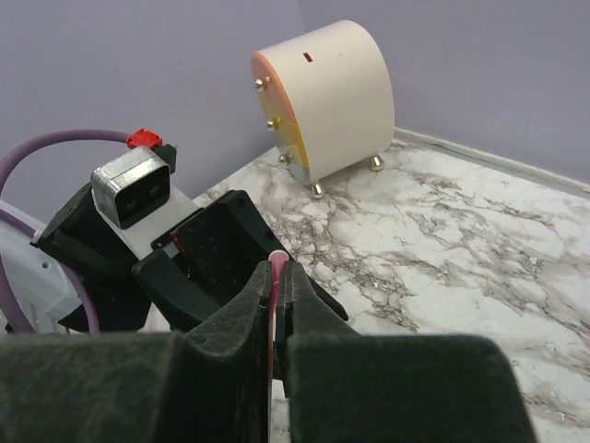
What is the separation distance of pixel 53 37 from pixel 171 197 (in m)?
0.527

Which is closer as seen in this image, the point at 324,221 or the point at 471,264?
the point at 471,264

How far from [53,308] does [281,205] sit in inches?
18.74

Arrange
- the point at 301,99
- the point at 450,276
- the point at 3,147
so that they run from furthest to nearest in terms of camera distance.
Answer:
the point at 3,147 > the point at 301,99 > the point at 450,276

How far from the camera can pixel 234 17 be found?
73.6 centimetres

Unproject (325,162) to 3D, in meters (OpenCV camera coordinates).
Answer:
(0.049, -0.101, 0.608)

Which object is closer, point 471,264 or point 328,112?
point 471,264

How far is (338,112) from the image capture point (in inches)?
22.00

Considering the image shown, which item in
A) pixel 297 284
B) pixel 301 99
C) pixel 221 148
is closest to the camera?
pixel 297 284

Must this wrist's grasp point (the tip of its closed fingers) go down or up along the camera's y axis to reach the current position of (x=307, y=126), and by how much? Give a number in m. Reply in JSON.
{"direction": "up", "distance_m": 0.164}

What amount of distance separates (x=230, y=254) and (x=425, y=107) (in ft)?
1.943

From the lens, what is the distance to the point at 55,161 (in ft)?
2.140

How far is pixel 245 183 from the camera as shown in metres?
0.790

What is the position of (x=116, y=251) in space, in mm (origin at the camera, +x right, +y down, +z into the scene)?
(-128, 20, 256)

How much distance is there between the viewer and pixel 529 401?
1.173ft

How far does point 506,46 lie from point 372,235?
1.107ft

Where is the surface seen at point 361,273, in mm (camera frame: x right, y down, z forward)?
(95, 73, 530)

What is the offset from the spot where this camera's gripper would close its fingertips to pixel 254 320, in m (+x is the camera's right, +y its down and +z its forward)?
(-0.003, 0.005, -0.063)

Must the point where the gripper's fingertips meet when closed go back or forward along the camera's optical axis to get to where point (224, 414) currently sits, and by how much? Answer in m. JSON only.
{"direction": "back", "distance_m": 0.102}

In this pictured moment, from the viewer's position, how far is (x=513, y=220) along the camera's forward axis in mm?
525

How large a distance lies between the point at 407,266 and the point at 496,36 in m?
0.360

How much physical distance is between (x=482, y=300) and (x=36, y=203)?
0.755 m

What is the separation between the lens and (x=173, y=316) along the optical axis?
219 millimetres

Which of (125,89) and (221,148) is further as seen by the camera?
(221,148)

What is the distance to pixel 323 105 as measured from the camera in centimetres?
54.6

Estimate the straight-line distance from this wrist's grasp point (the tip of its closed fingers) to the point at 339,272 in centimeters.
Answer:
40.1

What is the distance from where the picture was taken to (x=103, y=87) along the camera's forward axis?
64.9 centimetres
